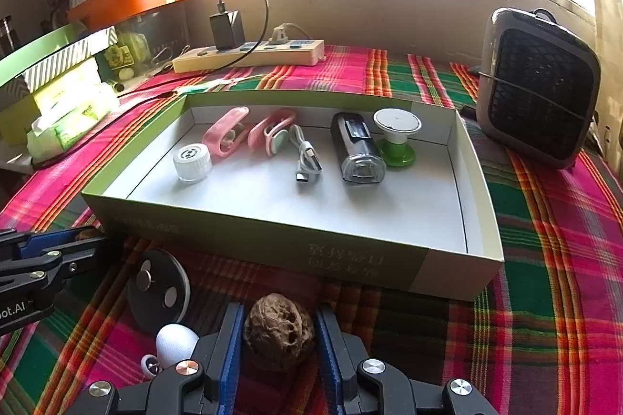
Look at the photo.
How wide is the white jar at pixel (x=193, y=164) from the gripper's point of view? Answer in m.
0.026m
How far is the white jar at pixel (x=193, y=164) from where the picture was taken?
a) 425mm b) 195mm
b)
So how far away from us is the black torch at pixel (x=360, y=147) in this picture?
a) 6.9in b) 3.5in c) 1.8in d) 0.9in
a)
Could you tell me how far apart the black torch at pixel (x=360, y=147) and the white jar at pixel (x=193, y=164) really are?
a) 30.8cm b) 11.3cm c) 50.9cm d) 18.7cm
b)
